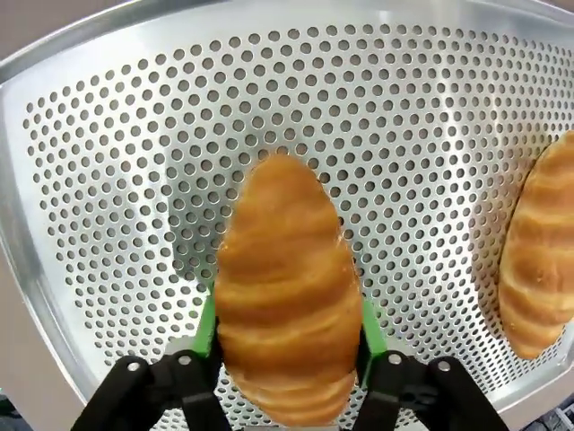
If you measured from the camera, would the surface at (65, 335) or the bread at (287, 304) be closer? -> The bread at (287, 304)
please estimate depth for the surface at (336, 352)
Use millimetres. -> Approx. 115 mm
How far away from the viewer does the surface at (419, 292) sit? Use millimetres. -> Approx. 163 mm
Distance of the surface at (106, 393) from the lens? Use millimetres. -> Approx. 78 mm
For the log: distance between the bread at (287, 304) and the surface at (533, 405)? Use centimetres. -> Approx. 33.1 cm
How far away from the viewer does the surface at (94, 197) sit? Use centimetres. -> Approx. 13.2 cm
